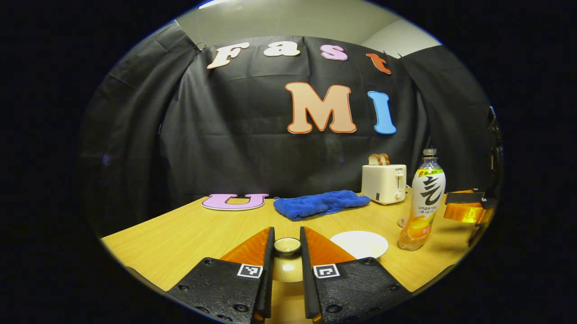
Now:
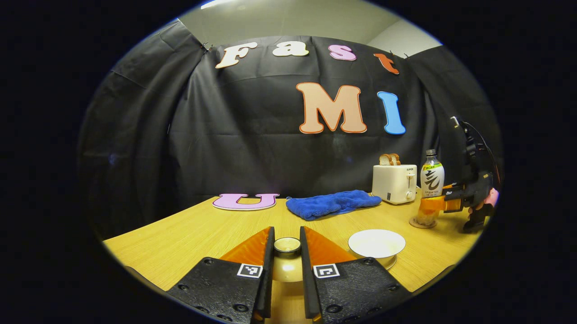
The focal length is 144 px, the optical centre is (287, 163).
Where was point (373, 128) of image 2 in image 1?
[363, 128]
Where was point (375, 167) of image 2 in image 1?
[364, 167]
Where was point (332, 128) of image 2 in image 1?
[321, 127]
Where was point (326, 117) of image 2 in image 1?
[315, 117]
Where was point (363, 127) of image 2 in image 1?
[352, 126]
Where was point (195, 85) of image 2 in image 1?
[187, 85]
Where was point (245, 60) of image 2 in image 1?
[237, 61]
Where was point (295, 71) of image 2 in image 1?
[285, 71]
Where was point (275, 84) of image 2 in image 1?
[264, 85]
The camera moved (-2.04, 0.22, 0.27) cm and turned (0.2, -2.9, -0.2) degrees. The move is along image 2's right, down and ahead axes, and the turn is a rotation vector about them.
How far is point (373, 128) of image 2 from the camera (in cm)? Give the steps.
In image 1: (363, 128)
Lens distortion: too large to triangulate
Estimated depth ≈ 65.7 cm
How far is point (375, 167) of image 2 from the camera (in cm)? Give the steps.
In image 1: (364, 167)
Lens distortion: too large to triangulate
Estimated depth ≈ 59.0 cm
